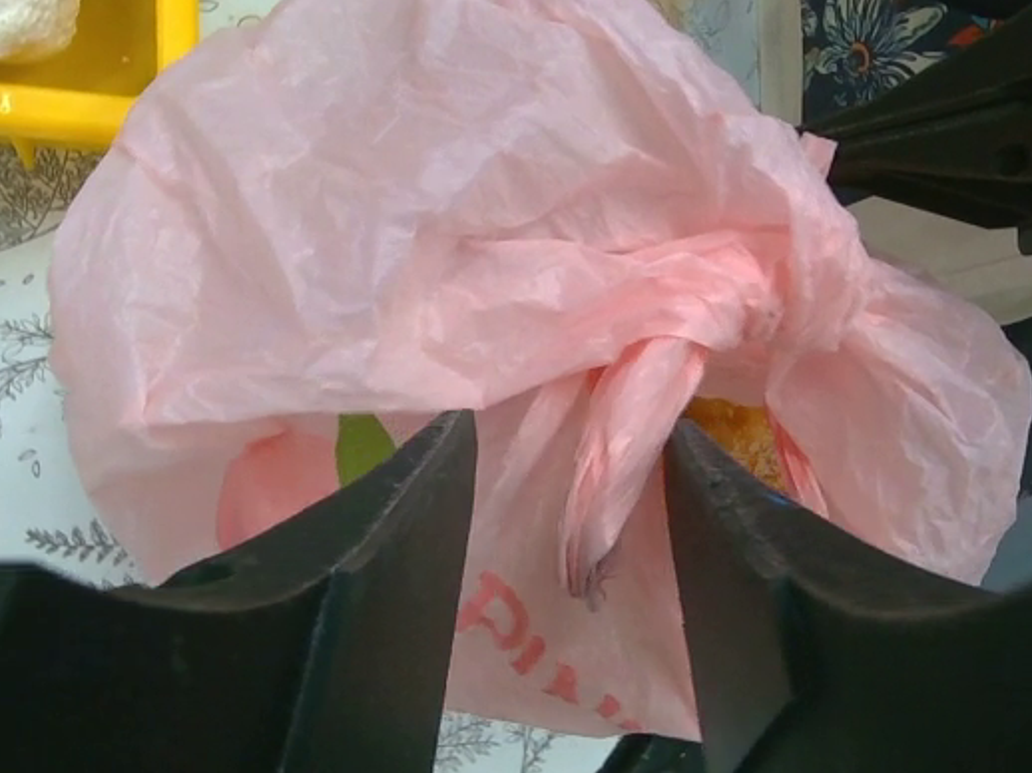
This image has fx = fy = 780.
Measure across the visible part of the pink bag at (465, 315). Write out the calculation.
True size: about 22.3 cm
Opposite edges: (104, 161), (994, 541)
Size in pixels = sqrt((994 - 104)^2 + (541 - 161)^2) = 968 px
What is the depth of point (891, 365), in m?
0.179
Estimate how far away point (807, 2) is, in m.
0.411
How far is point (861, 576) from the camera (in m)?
0.075
